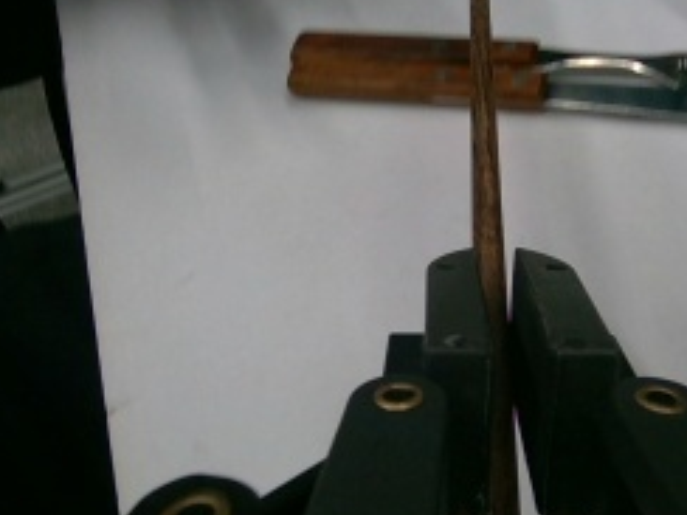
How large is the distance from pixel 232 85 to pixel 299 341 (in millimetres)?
128

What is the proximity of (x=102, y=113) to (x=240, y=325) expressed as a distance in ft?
0.43

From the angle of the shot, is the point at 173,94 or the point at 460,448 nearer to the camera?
the point at 460,448

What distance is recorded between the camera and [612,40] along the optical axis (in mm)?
221

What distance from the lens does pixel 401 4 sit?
0.877ft

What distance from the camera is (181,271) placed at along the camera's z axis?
209 millimetres

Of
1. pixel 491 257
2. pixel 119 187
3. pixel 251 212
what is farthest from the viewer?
pixel 119 187

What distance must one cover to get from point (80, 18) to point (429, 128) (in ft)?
0.66

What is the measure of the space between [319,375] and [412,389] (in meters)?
0.11

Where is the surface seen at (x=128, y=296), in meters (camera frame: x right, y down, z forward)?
(-0.068, 0.013, 0.209)

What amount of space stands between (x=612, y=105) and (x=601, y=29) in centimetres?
5.0

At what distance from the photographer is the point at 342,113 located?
23.5 centimetres

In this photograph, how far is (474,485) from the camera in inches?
2.86

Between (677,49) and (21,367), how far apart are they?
11.47 inches

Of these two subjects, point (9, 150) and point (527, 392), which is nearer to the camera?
point (527, 392)

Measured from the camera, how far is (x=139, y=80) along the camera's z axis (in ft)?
0.91

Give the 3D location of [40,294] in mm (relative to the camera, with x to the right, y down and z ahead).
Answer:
(-133, 16, 295)

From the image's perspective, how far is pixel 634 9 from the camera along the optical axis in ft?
0.75

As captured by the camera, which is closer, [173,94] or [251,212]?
[251,212]

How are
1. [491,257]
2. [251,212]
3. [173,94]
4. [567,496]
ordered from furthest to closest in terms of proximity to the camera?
[173,94]
[251,212]
[491,257]
[567,496]

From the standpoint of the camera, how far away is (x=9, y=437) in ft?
0.85

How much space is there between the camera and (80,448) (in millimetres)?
254

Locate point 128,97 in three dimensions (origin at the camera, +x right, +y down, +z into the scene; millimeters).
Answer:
(-89, -68, 273)
